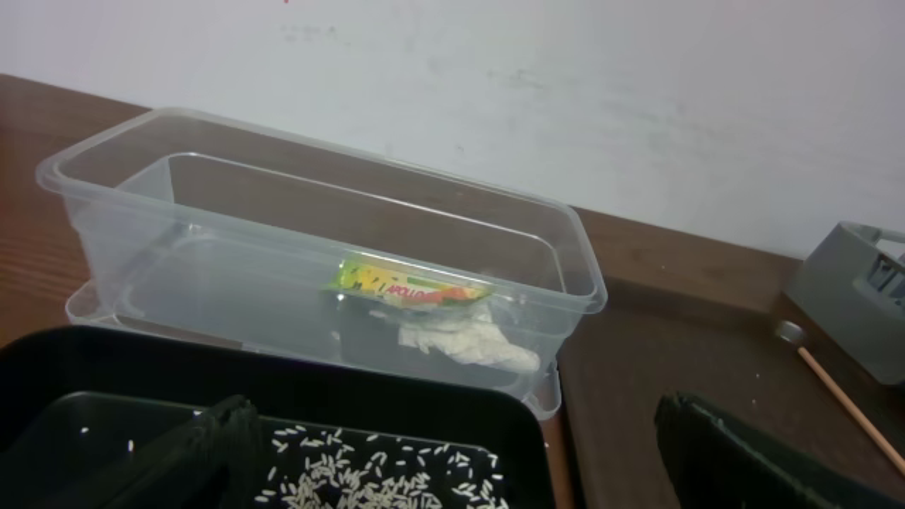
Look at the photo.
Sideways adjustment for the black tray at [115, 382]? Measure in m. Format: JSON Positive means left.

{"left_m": 0.183}

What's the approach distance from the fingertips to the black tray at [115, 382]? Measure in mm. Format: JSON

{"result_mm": 118}

